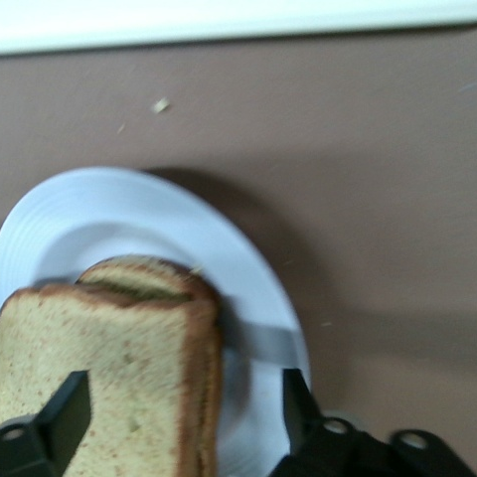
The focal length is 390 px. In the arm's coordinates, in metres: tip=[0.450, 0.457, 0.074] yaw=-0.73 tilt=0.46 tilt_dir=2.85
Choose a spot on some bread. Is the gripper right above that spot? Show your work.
Bread: at (142, 348)
Going straight down, the gripper lands at: (219, 336)
Offset right in the picture ≈ -0.030 m
Offset up in the picture ≈ 0.001 m
Picture right, in the arm's axes = (cos(yaw), sin(yaw)) = (cos(-0.73), sin(-0.73)) = (0.745, -0.667)
Picture up, in the arm's axes = (-sin(yaw), cos(yaw)) = (0.667, 0.745)
Move = offset right * picture right + offset up * picture up = -0.030 * (0.745, -0.667) + 0.001 * (0.667, 0.745) = (-0.022, 0.021) m
Target = tip + move = (0.450, 0.457) + (-0.022, 0.021) = (0.428, 0.478) m
Distance to move = sqrt((-0.022)^2 + 0.021^2) = 0.030 m
Lined up (within 0.02 m)? 0.030 >= 0.02, so no
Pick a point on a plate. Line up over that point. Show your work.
Plate: at (93, 214)
Going straight down, the gripper lands at: (219, 336)
Offset right in the picture ≈ -0.076 m
Offset up in the picture ≈ 0.057 m
Picture right, in the arm's axes = (cos(yaw), sin(yaw)) = (cos(-0.73), sin(-0.73)) = (0.745, -0.667)
Picture up, in the arm's axes = (-sin(yaw), cos(yaw)) = (0.667, 0.745)
Move = offset right * picture right + offset up * picture up = -0.076 * (0.745, -0.667) + 0.057 * (0.667, 0.745) = (-0.019, 0.093) m
Target = tip + move = (0.450, 0.457) + (-0.019, 0.093) = (0.431, 0.550) m
Distance to move = sqrt((-0.019)^2 + 0.093^2) = 0.095 m
Lined up before moving (within 0.02 m)? 0.095 >= 0.02, so no
